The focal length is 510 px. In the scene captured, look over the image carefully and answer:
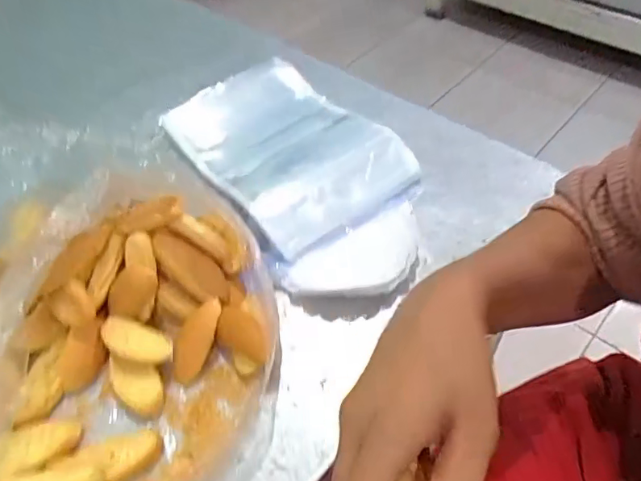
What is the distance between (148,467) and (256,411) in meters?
0.097

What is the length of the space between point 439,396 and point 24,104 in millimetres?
1684

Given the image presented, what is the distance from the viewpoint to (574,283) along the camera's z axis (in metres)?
0.356

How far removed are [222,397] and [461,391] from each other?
0.276 metres

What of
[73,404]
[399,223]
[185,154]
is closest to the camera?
[73,404]

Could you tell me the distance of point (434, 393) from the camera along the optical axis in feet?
0.753

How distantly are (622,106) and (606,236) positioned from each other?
155.5cm

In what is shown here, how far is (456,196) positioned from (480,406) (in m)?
0.387

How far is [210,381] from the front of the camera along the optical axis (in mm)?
461

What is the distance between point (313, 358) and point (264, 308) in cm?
6.7

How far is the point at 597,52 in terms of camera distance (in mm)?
1786

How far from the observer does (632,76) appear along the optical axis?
1685mm

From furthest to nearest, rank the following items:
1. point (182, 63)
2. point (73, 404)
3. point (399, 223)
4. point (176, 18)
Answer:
1. point (182, 63)
2. point (176, 18)
3. point (399, 223)
4. point (73, 404)

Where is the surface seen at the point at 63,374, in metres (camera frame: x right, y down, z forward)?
(-0.235, 0.122, 0.465)

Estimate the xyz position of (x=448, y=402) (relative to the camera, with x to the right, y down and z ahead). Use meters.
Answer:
(0.058, 0.074, 0.229)

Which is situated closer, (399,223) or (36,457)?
(36,457)

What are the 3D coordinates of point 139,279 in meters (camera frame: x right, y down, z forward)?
(-0.173, 0.037, 0.484)

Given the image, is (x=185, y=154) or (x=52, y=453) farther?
(x=185, y=154)

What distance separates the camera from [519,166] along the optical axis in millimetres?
600

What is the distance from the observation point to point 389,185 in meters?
0.585

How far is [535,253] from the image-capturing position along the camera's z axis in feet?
1.086

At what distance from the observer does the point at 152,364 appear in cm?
45.7

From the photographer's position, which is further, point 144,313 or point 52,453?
point 144,313
